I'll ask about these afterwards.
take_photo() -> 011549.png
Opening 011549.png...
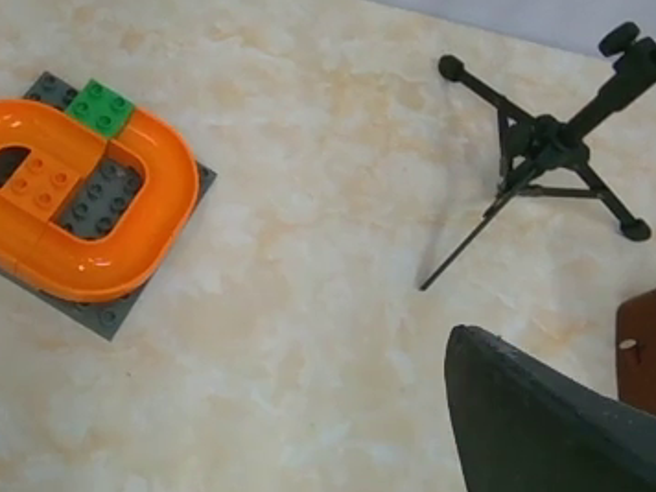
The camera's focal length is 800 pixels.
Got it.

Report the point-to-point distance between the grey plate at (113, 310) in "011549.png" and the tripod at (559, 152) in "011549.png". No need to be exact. 11 in
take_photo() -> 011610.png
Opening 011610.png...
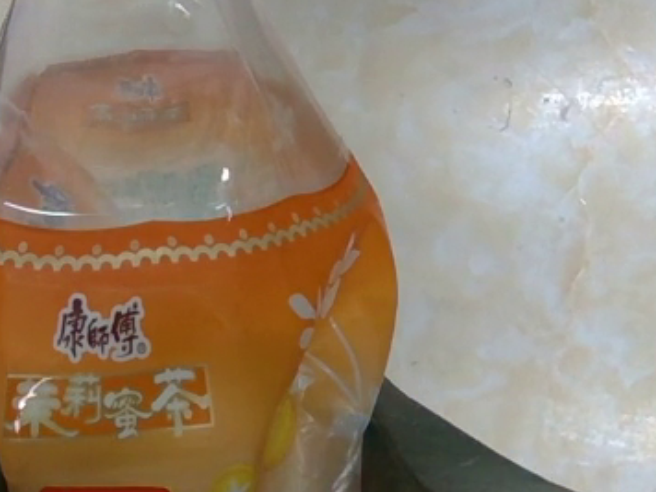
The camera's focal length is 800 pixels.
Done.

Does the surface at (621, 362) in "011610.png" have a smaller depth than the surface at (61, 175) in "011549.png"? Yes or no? yes
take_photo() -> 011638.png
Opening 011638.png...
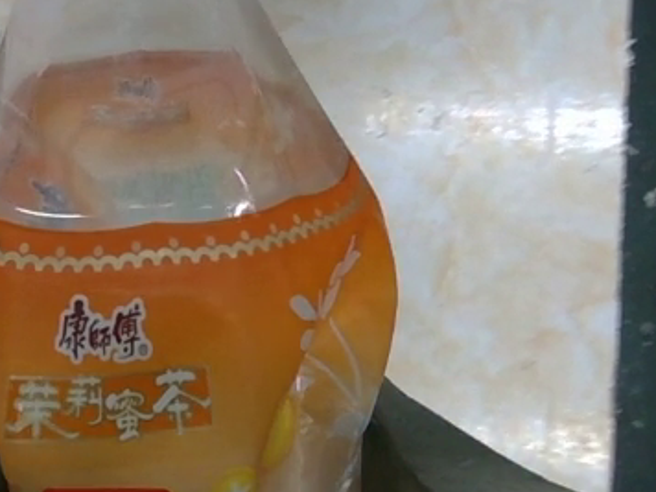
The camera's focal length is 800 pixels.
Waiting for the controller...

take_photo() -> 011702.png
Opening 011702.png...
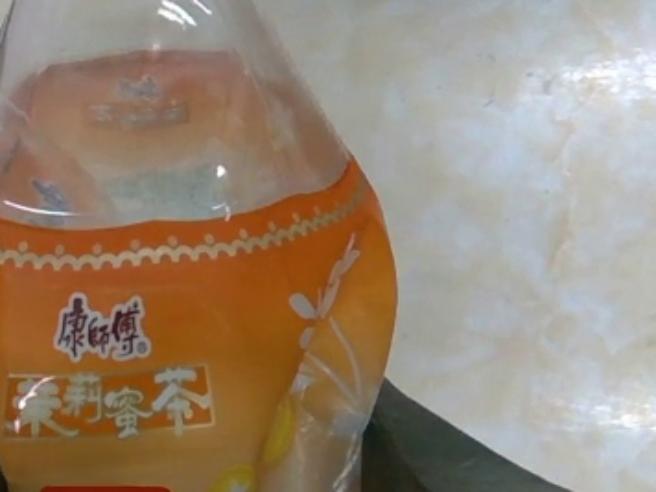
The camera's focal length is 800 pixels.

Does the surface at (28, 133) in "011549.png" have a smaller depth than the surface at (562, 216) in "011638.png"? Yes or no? no
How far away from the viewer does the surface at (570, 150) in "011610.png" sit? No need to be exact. 12 in
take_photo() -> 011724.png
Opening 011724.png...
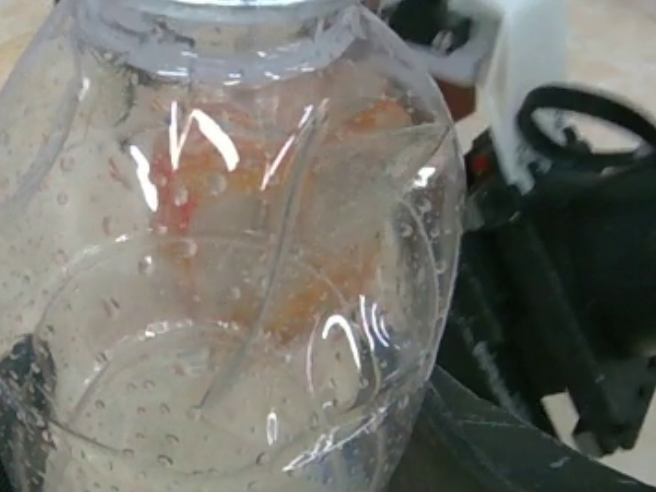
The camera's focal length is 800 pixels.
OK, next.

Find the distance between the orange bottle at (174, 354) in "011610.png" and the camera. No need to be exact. 3 in
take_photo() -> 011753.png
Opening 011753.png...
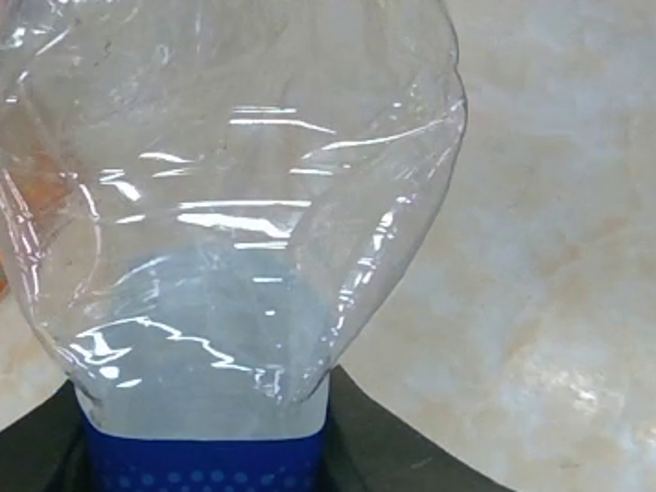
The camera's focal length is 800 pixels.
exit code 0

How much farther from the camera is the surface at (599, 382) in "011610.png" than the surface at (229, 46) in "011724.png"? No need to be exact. 9 in
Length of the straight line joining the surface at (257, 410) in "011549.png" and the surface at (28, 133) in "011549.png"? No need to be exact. 8 in
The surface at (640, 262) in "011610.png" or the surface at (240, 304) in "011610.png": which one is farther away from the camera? the surface at (640, 262) in "011610.png"
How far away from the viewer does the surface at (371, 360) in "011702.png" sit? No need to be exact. 4 in
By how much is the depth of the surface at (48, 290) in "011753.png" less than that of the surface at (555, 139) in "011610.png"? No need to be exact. 9 in
